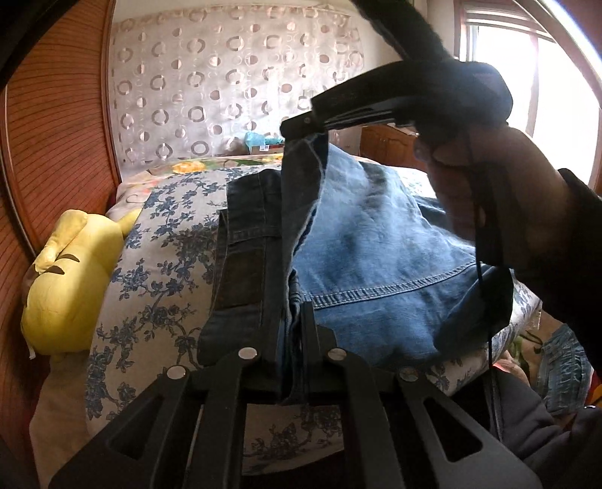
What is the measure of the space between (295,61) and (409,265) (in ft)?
6.903

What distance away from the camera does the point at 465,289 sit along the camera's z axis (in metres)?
0.185

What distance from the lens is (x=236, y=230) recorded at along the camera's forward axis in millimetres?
248

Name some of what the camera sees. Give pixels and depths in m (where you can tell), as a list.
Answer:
- window [527,82]
- circle-patterned curtain [233,87]: 1.533 m
- blue-flowered sheet [158,263]: 0.222 m
- yellow plush toy [71,278]

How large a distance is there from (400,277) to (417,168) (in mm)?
1756

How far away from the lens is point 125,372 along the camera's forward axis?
12.6 cm

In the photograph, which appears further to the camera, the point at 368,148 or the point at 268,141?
the point at 368,148

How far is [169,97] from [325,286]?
2.058 metres

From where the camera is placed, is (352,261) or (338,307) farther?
(352,261)

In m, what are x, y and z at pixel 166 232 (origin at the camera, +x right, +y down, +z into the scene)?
(-0.165, -0.025, 0.267)

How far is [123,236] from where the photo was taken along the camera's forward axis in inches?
19.51

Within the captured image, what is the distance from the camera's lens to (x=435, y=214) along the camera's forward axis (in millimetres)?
312

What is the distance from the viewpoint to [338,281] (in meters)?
0.186

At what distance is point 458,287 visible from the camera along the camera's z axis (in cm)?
18.9

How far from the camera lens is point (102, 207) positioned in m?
0.749

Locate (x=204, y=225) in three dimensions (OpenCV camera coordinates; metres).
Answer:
(-0.116, -0.034, 0.282)

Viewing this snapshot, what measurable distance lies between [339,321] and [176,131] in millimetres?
2073

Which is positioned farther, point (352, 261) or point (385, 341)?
point (352, 261)
